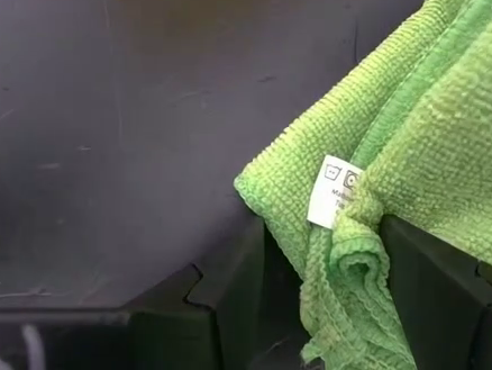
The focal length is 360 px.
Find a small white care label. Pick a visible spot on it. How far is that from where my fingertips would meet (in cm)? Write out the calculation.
Where the fingertips would meet: at (325, 234), depth ~ 11.0 cm
Small white care label: at (334, 188), depth ~ 10.8 cm
Ahead = object depth - fingertip depth = 10.8 - 11.0 = -0.2 cm
Right of the fingertips ~ 0.3 cm
Down from the fingertips ~ -1.4 cm
Straight-line distance = sqrt(ahead**2 + right**2 + down**2) = sqrt((-0.2)**2 + 0.3**2 + (-1.4)**2) = 1.4 cm
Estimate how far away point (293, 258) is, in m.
0.11
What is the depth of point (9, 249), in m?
0.12
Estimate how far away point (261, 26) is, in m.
0.13
